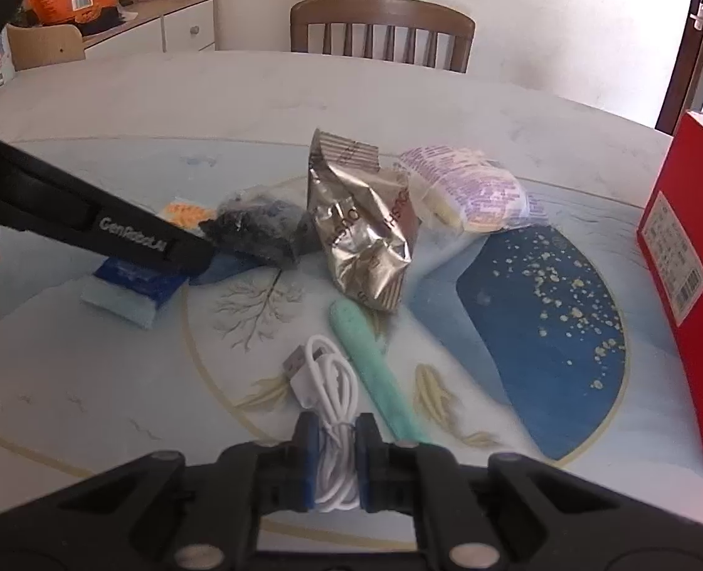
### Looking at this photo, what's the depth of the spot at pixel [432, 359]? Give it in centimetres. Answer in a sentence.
The range from the camera to the spot at pixel [432, 359] is 21.0 cm.

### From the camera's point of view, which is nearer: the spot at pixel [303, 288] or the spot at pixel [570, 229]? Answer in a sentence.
Between the spot at pixel [303, 288] and the spot at pixel [570, 229], the one more in the foreground is the spot at pixel [303, 288].

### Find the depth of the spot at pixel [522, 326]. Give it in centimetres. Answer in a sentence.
The range from the camera to the spot at pixel [522, 326] is 23.0 cm.

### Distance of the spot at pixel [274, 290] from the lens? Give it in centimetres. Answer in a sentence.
From where the picture was taken, the spot at pixel [274, 290] is about 23.6 cm away.

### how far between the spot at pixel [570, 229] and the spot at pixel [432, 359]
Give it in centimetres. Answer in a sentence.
The distance separating the spot at pixel [570, 229] and the spot at pixel [432, 359] is roughly 17.1 cm.

